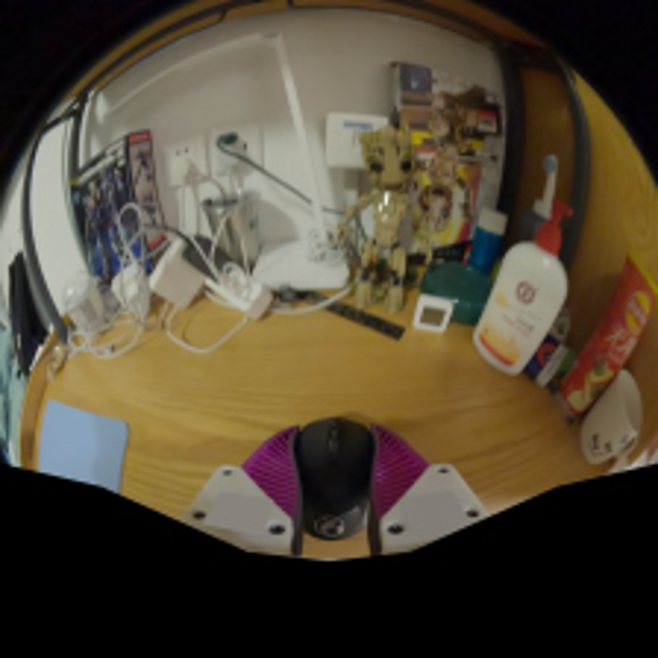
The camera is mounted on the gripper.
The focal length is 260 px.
camera depth of the point at (286, 265) ... 38.8 cm
straight-line distance the point at (245, 227) to the point at (280, 365) ... 21.7 cm
farther target (the point at (374, 145), the point at (245, 227)) ... The point at (245, 227)
larger camera distance the point at (189, 371) or the point at (163, 248) ... The point at (163, 248)
